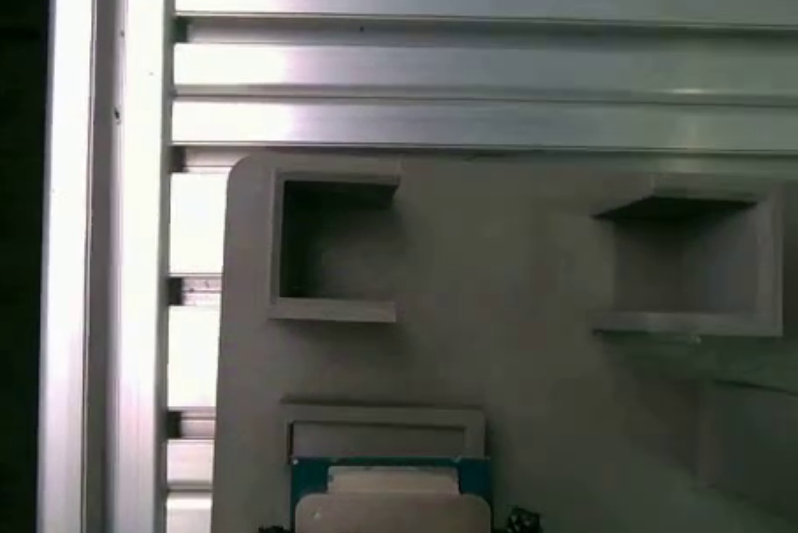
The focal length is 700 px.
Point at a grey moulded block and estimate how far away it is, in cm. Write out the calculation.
Pixel: (695, 240)
Endpoints: (612, 255), (781, 255)
Size in pixels = 781 - 612 = 169 px
Actual size ≈ 4.7 cm
Depth = focal length * actual size / size in pixels = 700 * 4.7 / 169 = 19.5 cm
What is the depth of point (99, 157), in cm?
21.1
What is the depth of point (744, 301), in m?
0.174
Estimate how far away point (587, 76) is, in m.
0.215
